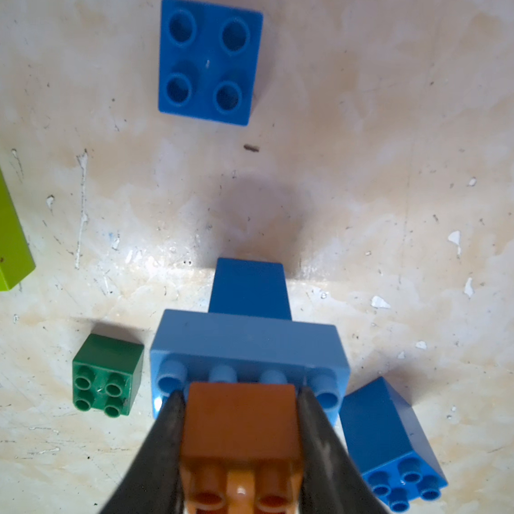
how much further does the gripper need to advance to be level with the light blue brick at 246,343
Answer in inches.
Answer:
0.5in.
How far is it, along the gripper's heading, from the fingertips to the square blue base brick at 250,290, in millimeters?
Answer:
44mm.
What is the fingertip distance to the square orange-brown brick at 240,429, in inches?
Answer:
0.7in.
